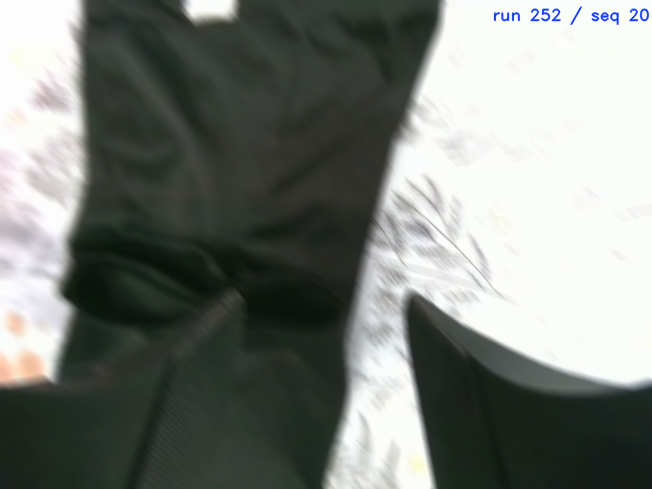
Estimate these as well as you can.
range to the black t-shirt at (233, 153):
9.7 inches
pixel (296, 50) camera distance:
8.9 inches
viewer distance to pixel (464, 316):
9.0 inches
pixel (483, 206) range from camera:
8.5 inches
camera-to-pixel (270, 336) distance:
9.8 inches
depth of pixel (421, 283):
9.2 inches
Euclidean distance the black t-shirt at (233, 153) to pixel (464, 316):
6.6 inches
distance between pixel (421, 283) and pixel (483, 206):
2.2 inches
